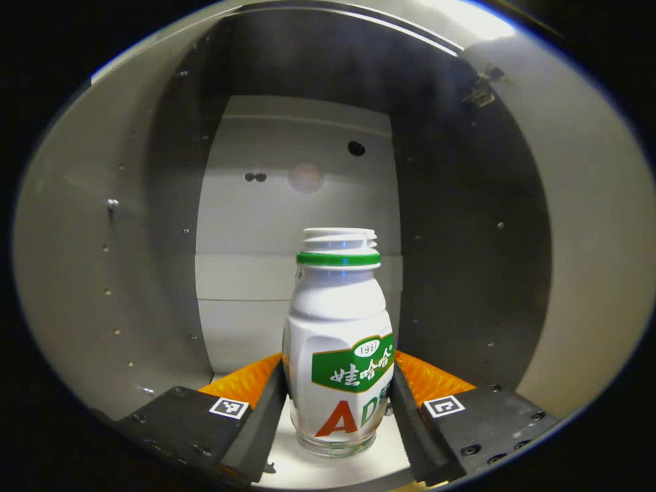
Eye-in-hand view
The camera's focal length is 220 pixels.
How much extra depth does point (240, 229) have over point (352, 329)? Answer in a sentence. Seen from the camera, point (240, 229) lies further off than point (352, 329) by about 241 mm.
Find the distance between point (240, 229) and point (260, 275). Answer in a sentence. The real-world distance between point (240, 229) and point (260, 275) is approximately 87 mm.
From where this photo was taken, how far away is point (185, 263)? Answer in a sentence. The range from the camera to point (185, 263) is 254 mm.
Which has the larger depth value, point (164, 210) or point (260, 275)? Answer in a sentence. Comparing point (164, 210) with point (260, 275), the object at greater depth is point (260, 275).
